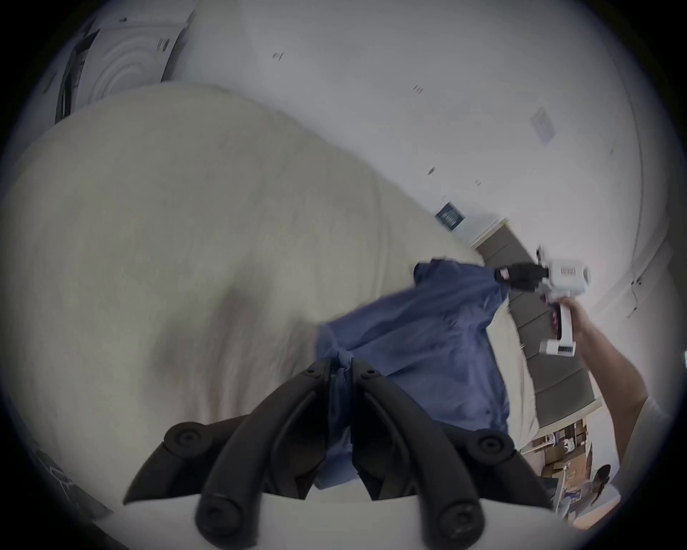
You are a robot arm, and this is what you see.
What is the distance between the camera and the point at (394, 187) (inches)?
33.9

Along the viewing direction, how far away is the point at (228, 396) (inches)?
5.4

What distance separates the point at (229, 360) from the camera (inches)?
6.1

